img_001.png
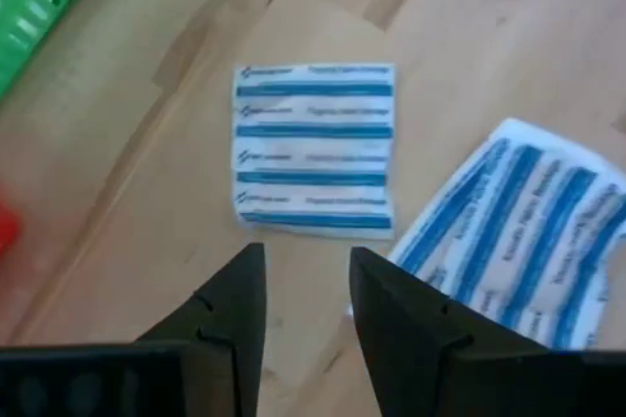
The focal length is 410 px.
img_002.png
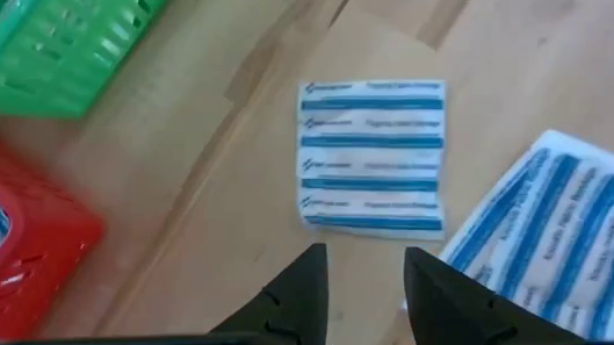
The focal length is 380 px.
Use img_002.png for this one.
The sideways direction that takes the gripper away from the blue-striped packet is left.
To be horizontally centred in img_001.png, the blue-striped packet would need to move left.
